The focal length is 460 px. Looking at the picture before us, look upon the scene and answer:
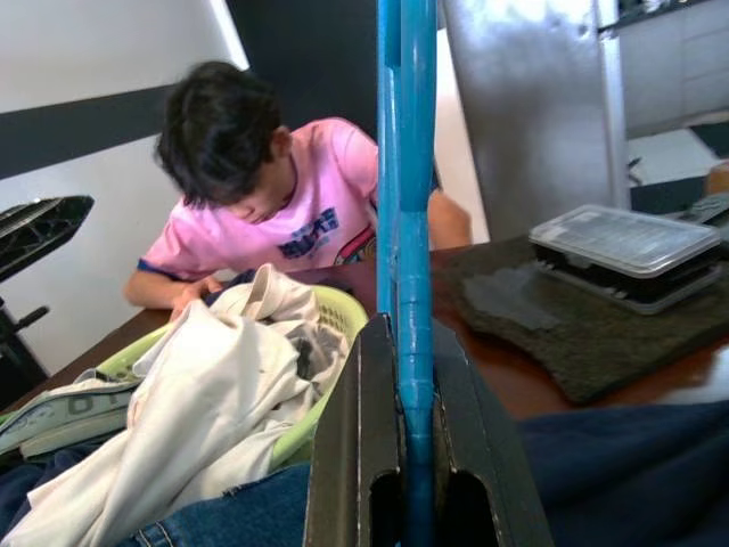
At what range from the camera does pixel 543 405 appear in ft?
1.11

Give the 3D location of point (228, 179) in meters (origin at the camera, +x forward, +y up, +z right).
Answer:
(0.660, 0.125, -0.198)

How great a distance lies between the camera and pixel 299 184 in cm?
82.6

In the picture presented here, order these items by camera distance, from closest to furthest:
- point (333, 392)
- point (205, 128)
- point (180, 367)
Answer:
point (333, 392) < point (180, 367) < point (205, 128)

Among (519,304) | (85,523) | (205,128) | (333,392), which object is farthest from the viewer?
(205,128)

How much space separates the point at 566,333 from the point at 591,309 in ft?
0.13

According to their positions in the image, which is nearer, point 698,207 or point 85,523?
point 85,523

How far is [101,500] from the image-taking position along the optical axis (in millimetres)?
222

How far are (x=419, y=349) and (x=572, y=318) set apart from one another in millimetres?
376

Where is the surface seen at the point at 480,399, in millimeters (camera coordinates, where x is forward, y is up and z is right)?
(76, -22, 19)

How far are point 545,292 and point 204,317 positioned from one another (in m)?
0.32

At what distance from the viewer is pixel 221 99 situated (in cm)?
63.4

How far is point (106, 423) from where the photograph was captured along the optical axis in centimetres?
38.0

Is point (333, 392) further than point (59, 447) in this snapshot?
No

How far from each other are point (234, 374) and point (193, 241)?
62.3 centimetres

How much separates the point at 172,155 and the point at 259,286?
1.011 ft

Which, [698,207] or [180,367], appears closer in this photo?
[180,367]

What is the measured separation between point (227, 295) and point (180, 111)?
0.32 m

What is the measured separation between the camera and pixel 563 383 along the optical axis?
0.34m

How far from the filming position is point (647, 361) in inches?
12.92

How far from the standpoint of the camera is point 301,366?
36.4cm

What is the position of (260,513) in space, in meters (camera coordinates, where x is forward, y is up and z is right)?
(0.208, -0.112, -0.048)

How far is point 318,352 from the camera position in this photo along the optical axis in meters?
0.38
